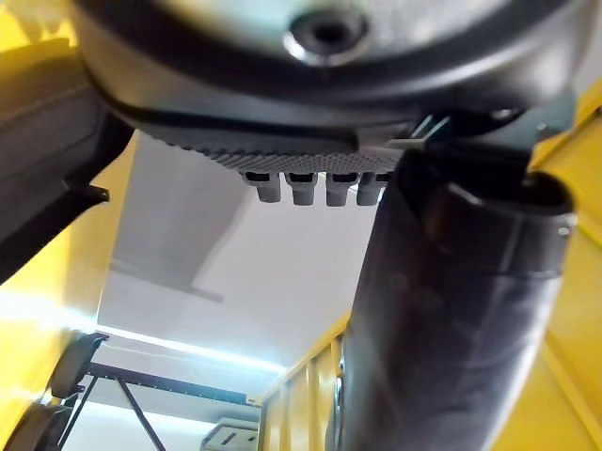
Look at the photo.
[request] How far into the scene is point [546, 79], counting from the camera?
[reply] ~4.3 centimeters
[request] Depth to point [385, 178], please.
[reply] ~10.4 centimeters
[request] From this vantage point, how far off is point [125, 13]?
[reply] ~4.0 centimeters
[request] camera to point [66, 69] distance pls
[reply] ~21.3 centimeters
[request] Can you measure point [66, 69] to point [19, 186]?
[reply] ~9.7 centimeters
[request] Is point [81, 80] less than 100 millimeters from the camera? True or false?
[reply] False
